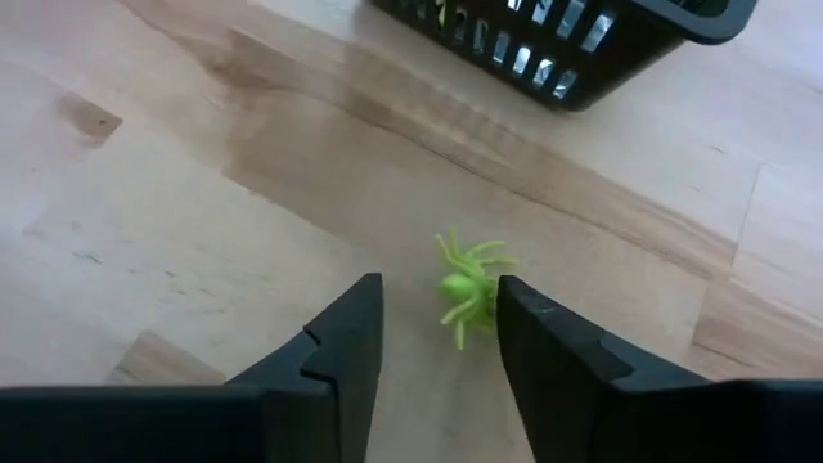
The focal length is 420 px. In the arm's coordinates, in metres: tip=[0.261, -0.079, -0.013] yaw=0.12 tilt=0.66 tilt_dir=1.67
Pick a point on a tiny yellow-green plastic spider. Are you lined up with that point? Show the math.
Tiny yellow-green plastic spider: at (468, 288)
Going straight down, the gripper lands at: (449, 300)
Gap right in the image ≈ 0.005 m
Gap up in the image ≈ 0.003 m
Image right, in the arm's axes = (cos(yaw), sin(yaw)) = (cos(0.12), sin(0.12)) = (0.993, 0.120)
Image up, in the arm's axes = (-sin(yaw), cos(yaw)) = (-0.120, 0.993)
Move = gap right × image right + gap up × image up = 0.005 × (0.993, 0.120) + 0.003 × (-0.120, 0.993) = (0.005, 0.004) m
New position = tip + move = (0.261, -0.079) + (0.005, 0.004) = (0.266, -0.075) m
Distance to move = √(0.005² + 0.004²) = 0.006 m
Lined up (within 0.02 m)? 0.006 < 0.02, so yes
